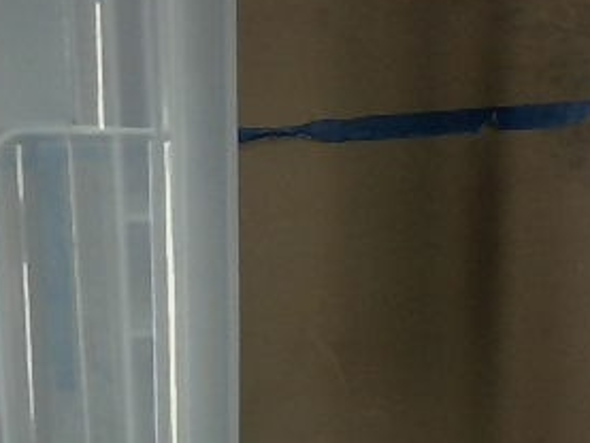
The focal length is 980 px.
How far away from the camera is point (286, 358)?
1.374 feet

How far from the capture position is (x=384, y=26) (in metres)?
0.391

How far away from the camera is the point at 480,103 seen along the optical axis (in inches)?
15.81

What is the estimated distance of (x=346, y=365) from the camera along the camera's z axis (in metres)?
0.422

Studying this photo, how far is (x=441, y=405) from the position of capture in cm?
43.0

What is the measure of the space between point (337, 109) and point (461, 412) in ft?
0.466

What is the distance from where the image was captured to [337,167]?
0.402 m

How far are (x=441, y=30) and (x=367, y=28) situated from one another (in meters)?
0.030

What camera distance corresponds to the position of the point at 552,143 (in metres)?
0.408

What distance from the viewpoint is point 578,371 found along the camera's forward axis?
1.418ft

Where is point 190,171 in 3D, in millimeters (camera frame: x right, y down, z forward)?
(-23, -11, 213)

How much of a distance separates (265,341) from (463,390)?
8.8cm

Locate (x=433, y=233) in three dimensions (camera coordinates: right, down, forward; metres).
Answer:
(0.057, 0.005, 0.412)

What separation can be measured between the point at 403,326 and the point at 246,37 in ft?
0.453

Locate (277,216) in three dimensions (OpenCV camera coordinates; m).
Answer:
(-0.007, -0.002, 0.405)

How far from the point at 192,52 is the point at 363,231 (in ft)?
0.699

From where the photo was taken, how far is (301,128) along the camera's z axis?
0.397 m
